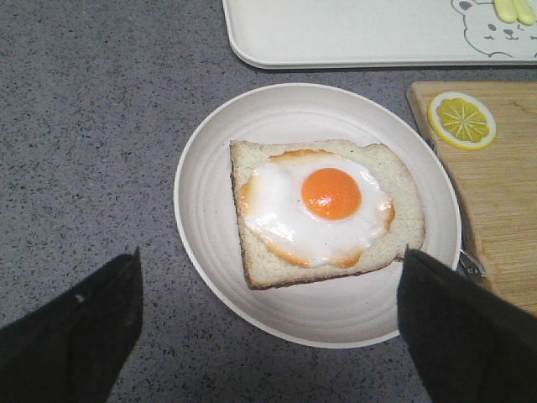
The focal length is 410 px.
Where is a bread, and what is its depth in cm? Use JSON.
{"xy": [267, 270], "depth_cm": 26.1}
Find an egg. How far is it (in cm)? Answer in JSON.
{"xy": [317, 207], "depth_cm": 27.8}
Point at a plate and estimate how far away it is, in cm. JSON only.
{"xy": [347, 312], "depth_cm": 26.8}
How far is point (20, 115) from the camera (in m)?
0.307
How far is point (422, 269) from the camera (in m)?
0.093
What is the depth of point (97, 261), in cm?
26.4
